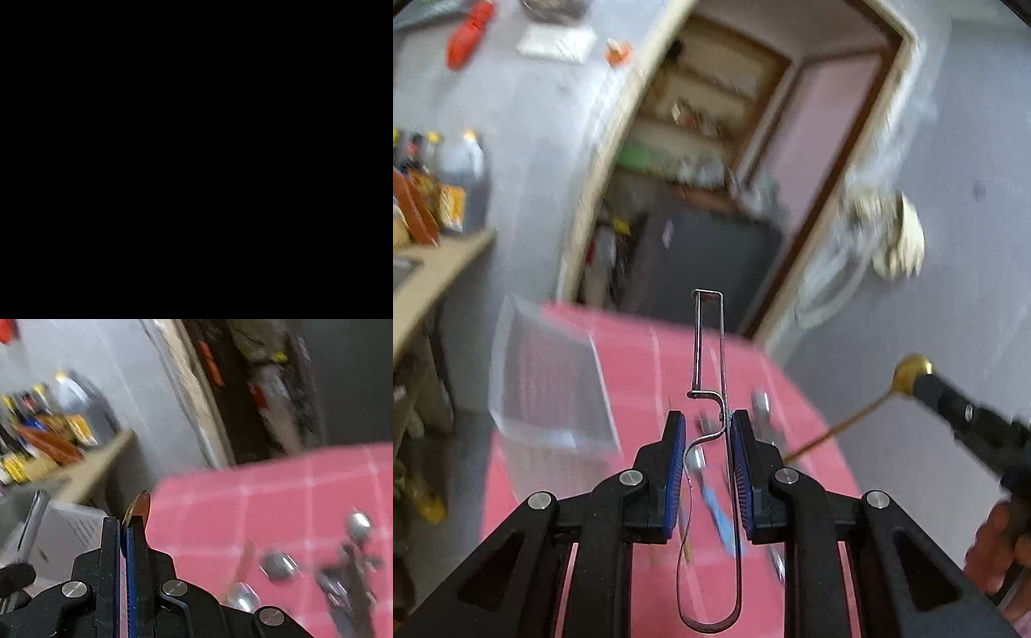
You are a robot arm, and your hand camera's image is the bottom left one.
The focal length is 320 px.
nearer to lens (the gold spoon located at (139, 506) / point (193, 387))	The gold spoon located at (139, 506).
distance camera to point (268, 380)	166.2 cm.
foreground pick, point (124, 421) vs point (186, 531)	Point (186, 531).
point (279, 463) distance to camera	52.3 cm.
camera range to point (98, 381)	86.6 cm.
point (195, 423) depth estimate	89.3 cm.
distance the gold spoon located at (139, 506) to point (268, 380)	168.6 cm.
